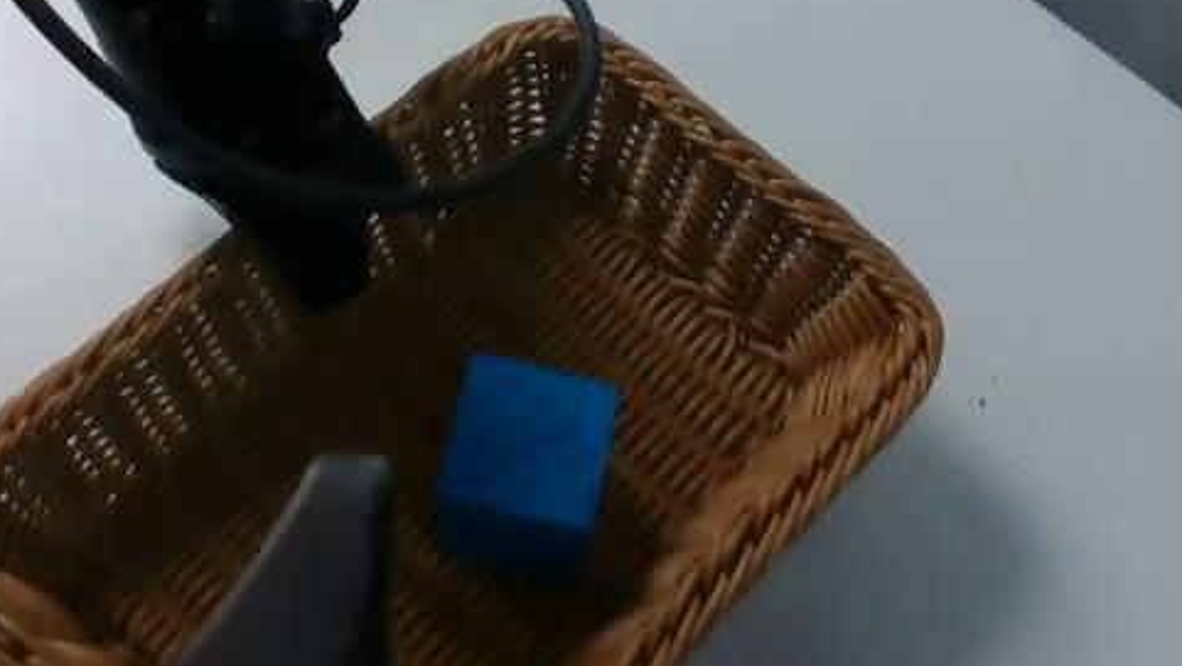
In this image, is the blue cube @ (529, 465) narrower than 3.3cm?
No
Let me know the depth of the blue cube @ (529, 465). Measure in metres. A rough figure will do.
The depth is 0.46m.
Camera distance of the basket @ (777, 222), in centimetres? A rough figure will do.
About 52cm.
